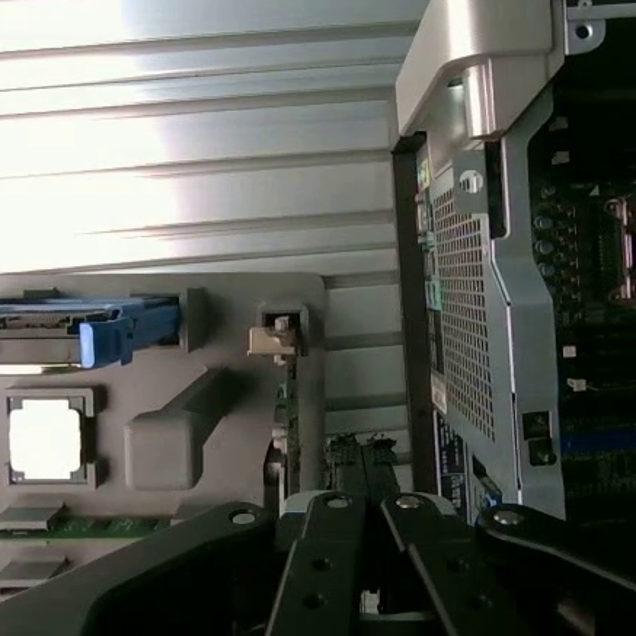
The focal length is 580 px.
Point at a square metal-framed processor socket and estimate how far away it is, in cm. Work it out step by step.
Pixel: (50, 421)
Edge pixels: (52, 389), (54, 488)
Size in the image = sqrt((54 - 52)**2 + (488 - 389)**2) = 99 px
Actual size ~ 6.2 cm
Depth = focal length * actual size / size in the image = 580 * 6.2 / 99 = 36.3 cm
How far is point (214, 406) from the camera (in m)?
0.32
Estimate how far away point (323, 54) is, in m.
0.36
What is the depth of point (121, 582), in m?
0.09
